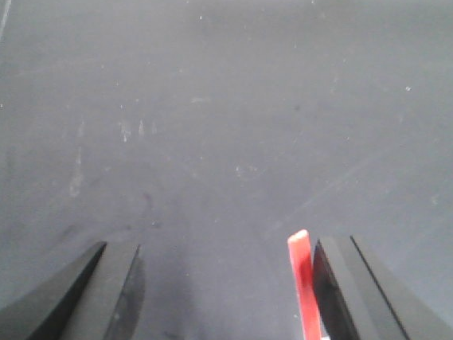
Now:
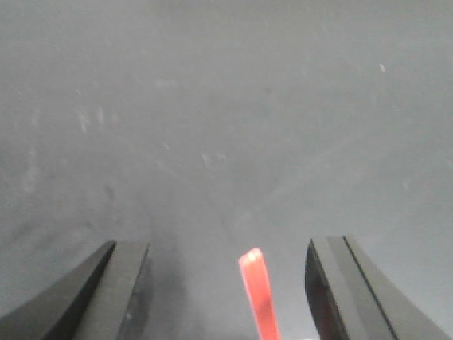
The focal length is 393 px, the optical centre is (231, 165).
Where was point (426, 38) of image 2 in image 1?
[451, 61]
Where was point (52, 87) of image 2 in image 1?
[97, 102]
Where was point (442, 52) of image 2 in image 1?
out of view
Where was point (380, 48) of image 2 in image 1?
[406, 70]
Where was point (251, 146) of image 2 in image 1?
[281, 159]
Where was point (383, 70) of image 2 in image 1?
[409, 90]
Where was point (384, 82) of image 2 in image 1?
[411, 102]
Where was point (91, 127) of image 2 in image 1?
[132, 139]
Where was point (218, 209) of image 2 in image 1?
[250, 218]
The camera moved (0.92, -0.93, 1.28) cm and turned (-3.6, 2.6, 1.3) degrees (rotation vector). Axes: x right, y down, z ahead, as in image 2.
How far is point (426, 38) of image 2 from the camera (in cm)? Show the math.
Same point in image 1: (451, 61)
Lens distortion: small
Corrected for the turn = (451, 61) rotated by (3.6, -2.6, -1.3) degrees = (429, 32)
Disparity in y = 32 - 38 = -6 px, too small to triangulate
Depth by eye ≈ 33.7 cm
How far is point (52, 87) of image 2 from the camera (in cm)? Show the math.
Same point in image 1: (97, 102)
Lens distortion: small
Corrected for the turn = (97, 102) rotated by (3.6, -2.6, -1.3) degrees = (73, 78)
Disparity in x = 73 - 52 = 21 px
Pixels from centre = 73 - 231 = -158 px
Depth = (focal length · move right - pixels from centre · move ahead) / disparity = (393 · 0.92 - (-158) · 1.28) / 21 = (361.56 - (-202.24)) / 21 = 563.8 / 21 = 26.8 cm
